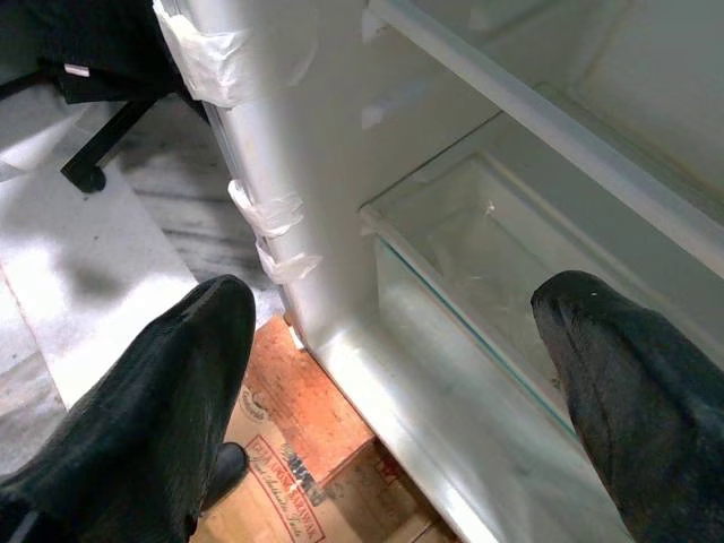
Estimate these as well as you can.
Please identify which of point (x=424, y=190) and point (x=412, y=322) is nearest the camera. Point (x=424, y=190)
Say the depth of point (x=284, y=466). 66.9 cm
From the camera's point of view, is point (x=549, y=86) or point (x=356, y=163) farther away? Point (x=549, y=86)
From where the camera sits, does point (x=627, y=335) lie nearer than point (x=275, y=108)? Yes
